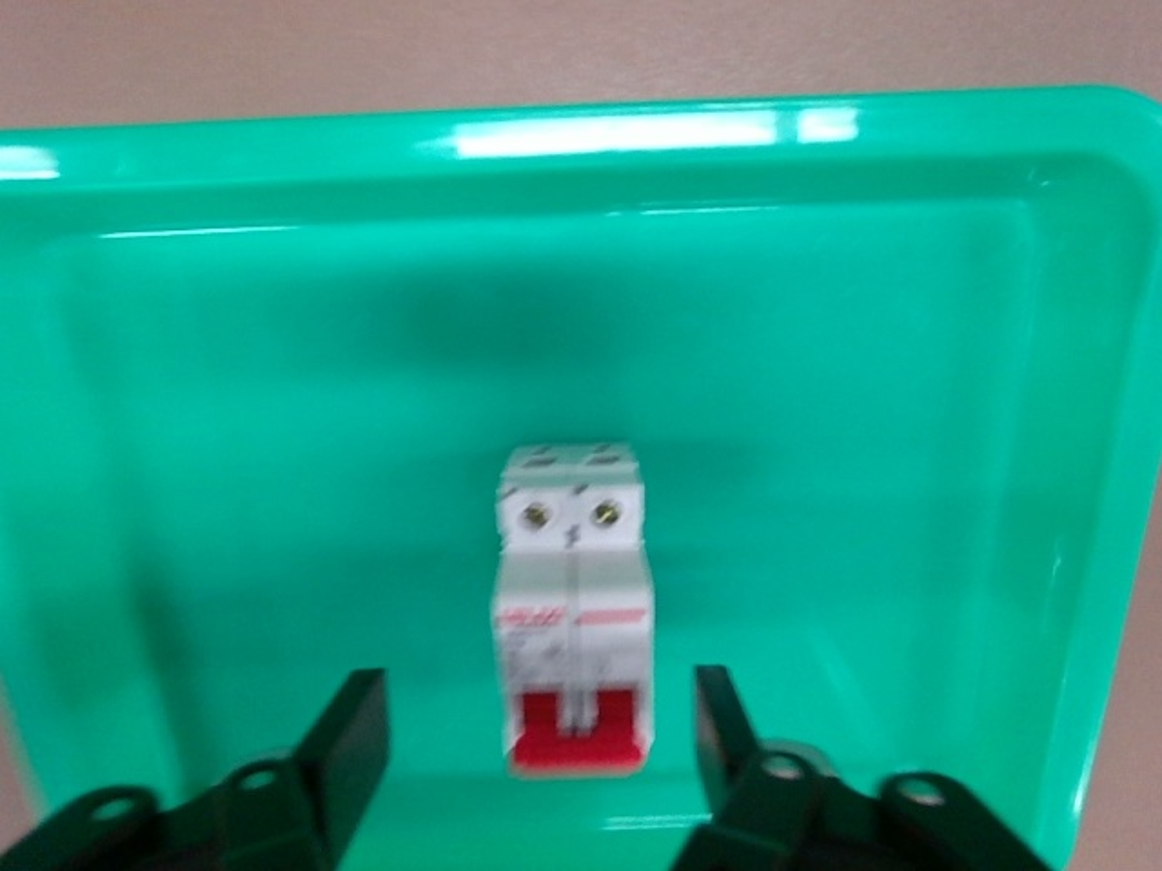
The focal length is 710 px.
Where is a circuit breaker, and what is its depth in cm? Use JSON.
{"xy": [576, 610], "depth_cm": 15.9}
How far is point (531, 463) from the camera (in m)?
0.20
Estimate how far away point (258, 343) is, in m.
0.20
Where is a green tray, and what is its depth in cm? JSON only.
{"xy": [581, 129], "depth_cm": 16.1}
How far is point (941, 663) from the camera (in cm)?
24.1
